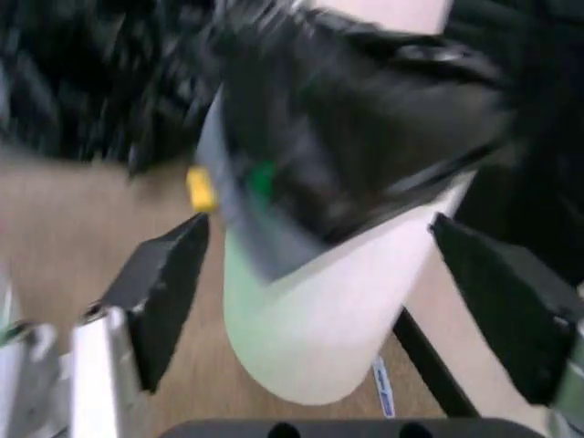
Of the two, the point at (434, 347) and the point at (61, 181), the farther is the point at (61, 181).
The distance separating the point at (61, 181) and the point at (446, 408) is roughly 872mm.
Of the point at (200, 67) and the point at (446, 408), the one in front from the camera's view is the point at (446, 408).
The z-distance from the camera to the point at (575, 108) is 334mm.
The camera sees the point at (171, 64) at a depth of 812mm.
